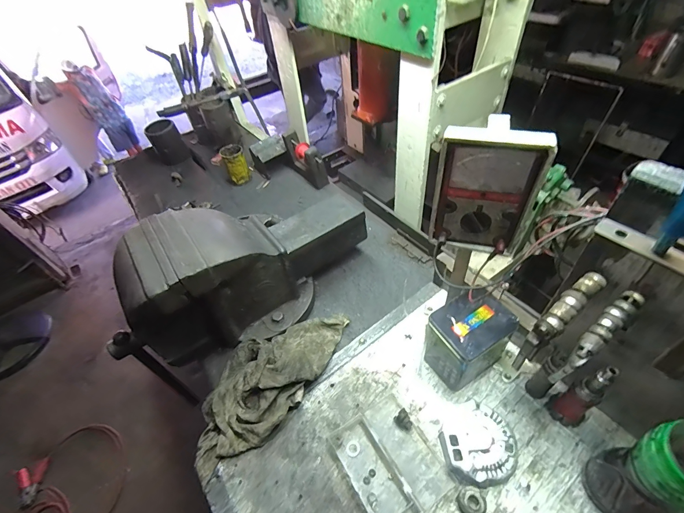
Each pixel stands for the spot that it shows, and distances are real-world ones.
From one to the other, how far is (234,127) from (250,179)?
0.256 m

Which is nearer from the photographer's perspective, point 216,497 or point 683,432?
point 683,432

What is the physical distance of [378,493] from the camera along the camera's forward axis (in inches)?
19.83

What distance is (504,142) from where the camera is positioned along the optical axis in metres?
0.379

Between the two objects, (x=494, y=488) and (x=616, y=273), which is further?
(x=494, y=488)

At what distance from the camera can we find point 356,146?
5.608ft

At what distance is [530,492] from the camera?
0.487 meters

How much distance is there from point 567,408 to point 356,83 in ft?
3.633

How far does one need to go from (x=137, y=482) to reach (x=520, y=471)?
1.445m

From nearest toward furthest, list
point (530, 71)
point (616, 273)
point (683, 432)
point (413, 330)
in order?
point (683, 432) → point (616, 273) → point (413, 330) → point (530, 71)

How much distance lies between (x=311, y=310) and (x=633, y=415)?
597 millimetres

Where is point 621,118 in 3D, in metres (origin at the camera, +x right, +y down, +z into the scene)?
(1.798, -0.889, 2.115)

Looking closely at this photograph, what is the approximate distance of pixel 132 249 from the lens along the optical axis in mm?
563

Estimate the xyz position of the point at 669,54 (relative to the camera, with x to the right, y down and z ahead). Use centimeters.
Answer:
(175.4, -108.4, 176.0)

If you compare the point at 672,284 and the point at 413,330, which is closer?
the point at 672,284

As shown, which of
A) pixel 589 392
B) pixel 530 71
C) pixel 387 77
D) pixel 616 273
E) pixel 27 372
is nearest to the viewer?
pixel 616 273

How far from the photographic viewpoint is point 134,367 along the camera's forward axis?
1.536 m

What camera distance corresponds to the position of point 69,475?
4.341ft

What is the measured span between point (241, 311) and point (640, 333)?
642 mm

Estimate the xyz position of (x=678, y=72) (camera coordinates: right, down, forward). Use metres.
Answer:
(1.875, -1.024, 1.830)

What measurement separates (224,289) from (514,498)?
1.860ft

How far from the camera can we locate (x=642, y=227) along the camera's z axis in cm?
34.7

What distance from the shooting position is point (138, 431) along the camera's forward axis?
1387 millimetres
